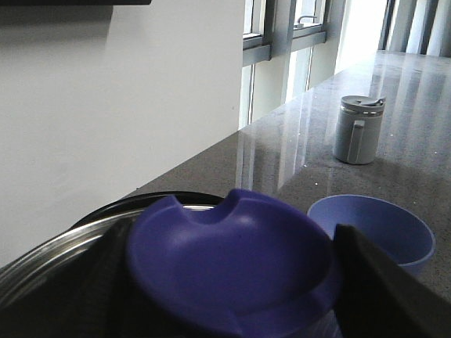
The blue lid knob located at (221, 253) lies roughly 12 mm from the fingertips.
